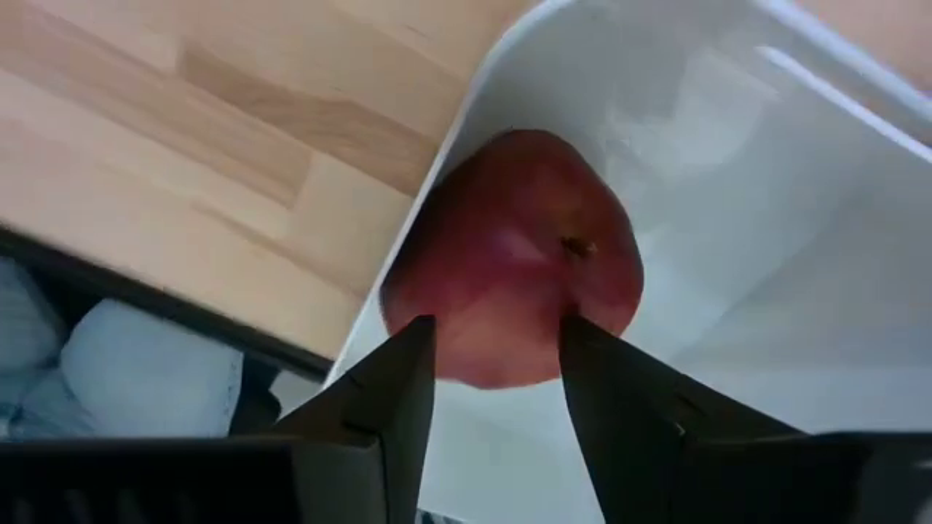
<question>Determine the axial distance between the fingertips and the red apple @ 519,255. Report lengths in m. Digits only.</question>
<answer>0.007</answer>
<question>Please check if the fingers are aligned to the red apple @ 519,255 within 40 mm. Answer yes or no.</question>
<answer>yes</answer>
